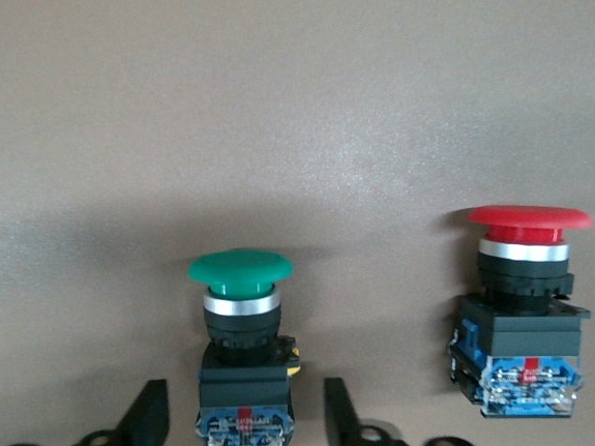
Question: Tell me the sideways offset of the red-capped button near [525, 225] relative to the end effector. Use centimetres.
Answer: right 10 centimetres

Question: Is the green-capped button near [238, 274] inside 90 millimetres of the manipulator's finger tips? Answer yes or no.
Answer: yes

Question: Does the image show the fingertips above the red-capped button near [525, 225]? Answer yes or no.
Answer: no

